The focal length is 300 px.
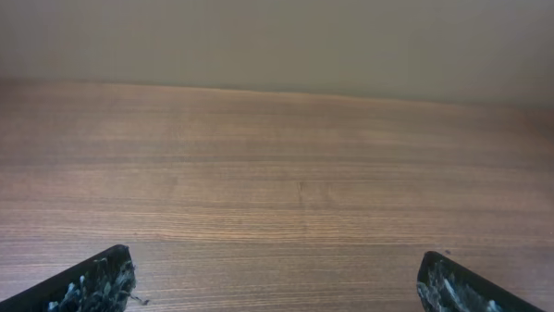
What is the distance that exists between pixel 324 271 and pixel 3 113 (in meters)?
0.56

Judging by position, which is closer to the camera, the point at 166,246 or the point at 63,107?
the point at 166,246

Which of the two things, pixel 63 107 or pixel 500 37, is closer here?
pixel 63 107

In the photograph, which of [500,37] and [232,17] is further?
[500,37]

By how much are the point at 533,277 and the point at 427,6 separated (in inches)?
18.69

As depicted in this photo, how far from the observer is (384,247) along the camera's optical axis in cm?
33.6

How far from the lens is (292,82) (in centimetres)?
63.7

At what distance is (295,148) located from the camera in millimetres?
477

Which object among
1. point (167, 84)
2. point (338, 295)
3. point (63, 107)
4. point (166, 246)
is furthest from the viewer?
point (167, 84)

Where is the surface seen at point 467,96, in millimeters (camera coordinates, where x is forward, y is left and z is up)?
(675, -434, 135)

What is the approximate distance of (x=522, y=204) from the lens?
0.41 meters

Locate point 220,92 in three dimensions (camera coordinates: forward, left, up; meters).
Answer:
(0.616, 0.116, 0.131)

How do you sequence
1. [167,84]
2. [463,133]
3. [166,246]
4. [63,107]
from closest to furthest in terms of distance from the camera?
[166,246], [63,107], [463,133], [167,84]

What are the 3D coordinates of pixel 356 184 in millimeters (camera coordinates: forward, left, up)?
(418, -111, -40)

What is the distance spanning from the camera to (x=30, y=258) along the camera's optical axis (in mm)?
291

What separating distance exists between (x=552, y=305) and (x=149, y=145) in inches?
20.55

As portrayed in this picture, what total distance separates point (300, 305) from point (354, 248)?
9.2 cm

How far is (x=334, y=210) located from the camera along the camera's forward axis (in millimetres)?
376

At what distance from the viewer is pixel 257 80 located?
24.78 inches

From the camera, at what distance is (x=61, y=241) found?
31.0 cm

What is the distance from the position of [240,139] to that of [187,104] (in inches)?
5.94

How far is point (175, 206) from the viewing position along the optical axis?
0.36m

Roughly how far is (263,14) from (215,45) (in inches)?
4.34
